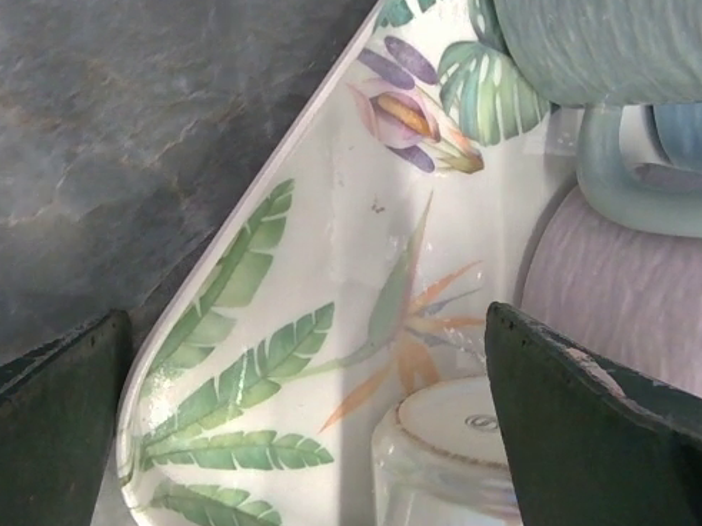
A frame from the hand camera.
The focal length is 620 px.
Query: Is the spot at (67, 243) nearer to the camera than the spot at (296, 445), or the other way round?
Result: spot at (67, 243)
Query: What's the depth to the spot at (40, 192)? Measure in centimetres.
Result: 13.1
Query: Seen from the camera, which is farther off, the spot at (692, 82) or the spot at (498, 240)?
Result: spot at (498, 240)
